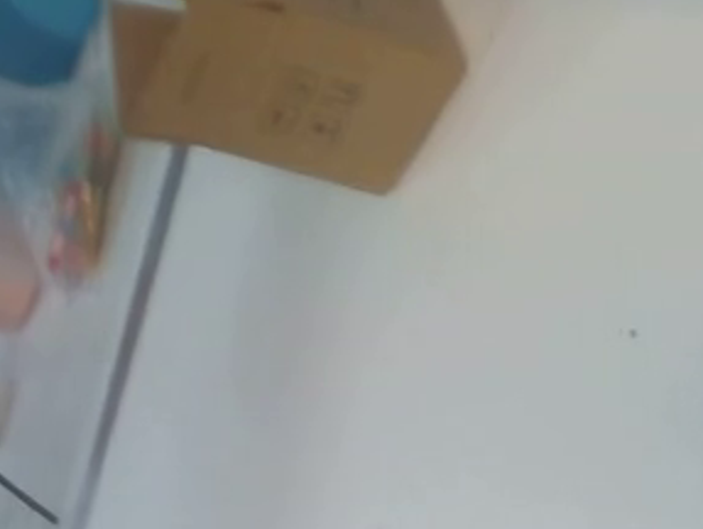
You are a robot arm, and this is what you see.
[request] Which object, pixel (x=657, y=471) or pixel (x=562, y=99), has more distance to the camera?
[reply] pixel (x=562, y=99)
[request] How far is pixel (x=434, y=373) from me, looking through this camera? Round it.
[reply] 63 centimeters
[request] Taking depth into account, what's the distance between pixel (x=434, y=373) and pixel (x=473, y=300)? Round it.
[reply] 4 centimeters
